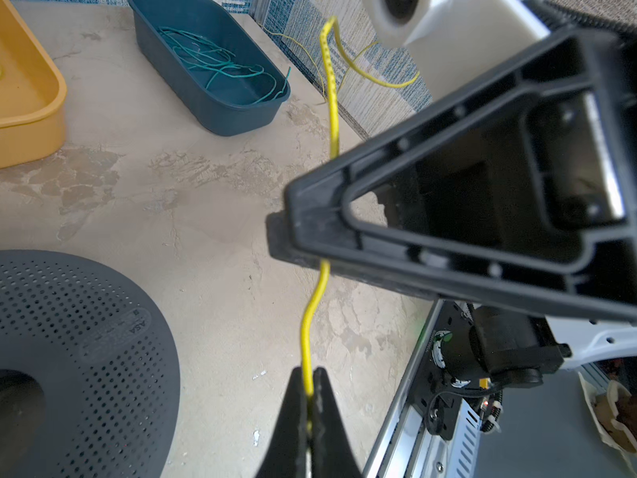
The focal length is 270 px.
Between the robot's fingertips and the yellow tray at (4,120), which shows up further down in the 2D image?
The robot's fingertips
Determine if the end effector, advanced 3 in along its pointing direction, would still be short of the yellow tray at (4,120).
Yes
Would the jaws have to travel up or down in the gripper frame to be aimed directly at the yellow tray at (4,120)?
Up
